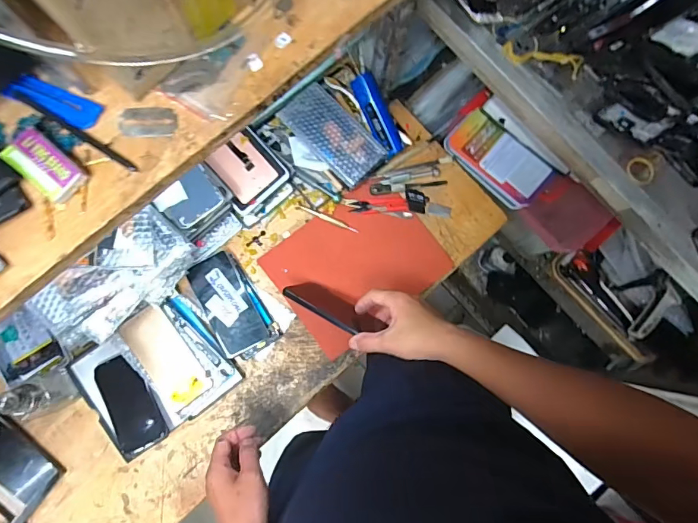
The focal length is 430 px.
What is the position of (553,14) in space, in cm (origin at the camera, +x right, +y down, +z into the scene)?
(21.5, -26.1, 47.2)

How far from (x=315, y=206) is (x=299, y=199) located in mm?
30

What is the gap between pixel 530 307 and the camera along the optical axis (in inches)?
48.13

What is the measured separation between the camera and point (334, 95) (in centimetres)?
70.7

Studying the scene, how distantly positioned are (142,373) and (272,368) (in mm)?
195

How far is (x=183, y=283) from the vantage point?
674mm

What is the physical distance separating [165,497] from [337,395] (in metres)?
0.76

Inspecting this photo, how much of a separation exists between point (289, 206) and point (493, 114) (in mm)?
360

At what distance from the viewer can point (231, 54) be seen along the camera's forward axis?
1.071 ft

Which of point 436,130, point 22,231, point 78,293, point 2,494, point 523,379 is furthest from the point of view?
point 436,130

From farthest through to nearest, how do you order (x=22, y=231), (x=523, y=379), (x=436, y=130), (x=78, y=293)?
(x=436, y=130), (x=78, y=293), (x=523, y=379), (x=22, y=231)

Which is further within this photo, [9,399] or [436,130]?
[436,130]

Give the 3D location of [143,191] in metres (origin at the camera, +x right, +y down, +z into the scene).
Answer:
(-0.150, -0.051, 0.313)

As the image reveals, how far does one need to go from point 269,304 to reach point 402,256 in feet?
0.76

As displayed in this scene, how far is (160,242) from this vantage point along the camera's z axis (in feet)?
1.85

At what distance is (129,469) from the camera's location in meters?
0.64

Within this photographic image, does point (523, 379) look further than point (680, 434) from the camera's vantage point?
Yes

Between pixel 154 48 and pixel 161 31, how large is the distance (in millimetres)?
13

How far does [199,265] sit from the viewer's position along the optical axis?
0.68 metres

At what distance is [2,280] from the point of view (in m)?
0.30

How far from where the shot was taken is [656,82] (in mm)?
462

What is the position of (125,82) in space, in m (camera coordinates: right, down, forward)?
(-0.154, -0.124, 0.297)

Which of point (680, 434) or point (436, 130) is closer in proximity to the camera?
point (680, 434)
